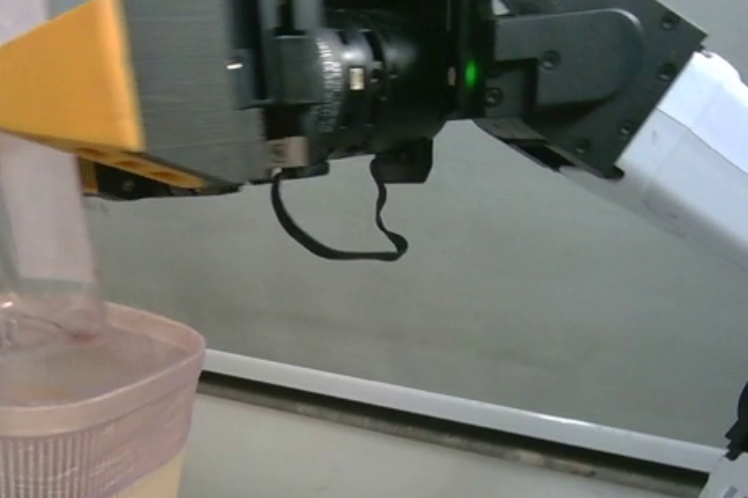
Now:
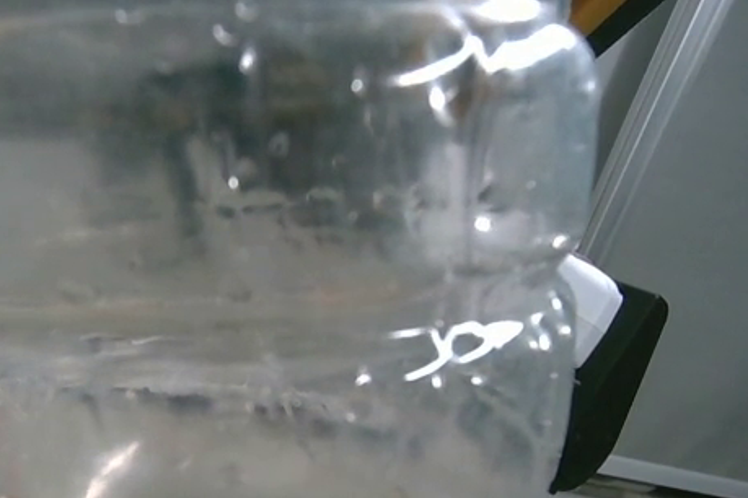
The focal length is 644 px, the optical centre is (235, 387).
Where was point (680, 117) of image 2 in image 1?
out of view
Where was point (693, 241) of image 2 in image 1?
out of view
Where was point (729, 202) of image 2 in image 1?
out of view
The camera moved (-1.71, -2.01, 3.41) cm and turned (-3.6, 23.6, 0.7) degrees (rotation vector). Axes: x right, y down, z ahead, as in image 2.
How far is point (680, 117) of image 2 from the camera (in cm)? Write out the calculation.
In image 1: out of view, so can't triangulate
Depth by eye ~ 64.5 cm
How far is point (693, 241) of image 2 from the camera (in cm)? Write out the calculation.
In image 1: out of view, so can't triangulate
Depth by eye ~ 70.4 cm
